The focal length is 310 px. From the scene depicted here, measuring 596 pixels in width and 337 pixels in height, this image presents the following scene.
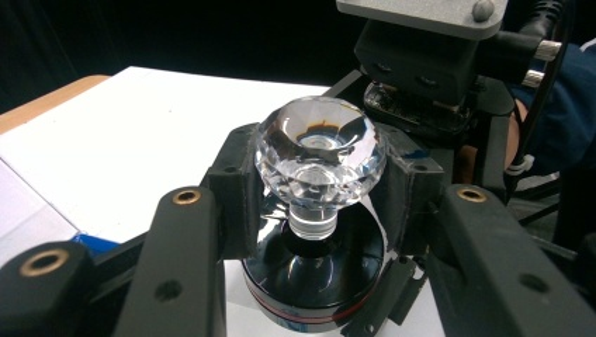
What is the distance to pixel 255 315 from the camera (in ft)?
0.64

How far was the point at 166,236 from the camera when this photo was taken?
6.2cm

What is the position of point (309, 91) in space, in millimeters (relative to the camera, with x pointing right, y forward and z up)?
(17, 458, 116)

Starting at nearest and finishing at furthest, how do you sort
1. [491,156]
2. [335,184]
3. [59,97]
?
[335,184], [491,156], [59,97]

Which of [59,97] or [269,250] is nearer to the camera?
[269,250]

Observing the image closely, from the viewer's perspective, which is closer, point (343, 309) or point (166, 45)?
point (343, 309)

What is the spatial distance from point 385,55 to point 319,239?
0.09 meters

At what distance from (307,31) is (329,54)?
8.4cm

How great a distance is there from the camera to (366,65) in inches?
5.72

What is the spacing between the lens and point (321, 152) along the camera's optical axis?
7.3 centimetres

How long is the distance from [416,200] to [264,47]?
91.1 centimetres

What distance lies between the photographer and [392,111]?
148mm

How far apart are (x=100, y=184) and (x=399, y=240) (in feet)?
1.00

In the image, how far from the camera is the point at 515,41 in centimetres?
12.5

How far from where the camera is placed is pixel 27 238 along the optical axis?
0.800 feet

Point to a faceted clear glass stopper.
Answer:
[319,149]

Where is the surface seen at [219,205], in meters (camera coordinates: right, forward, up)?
(-0.020, 0.078, -0.009)

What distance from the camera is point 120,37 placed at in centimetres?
119.5
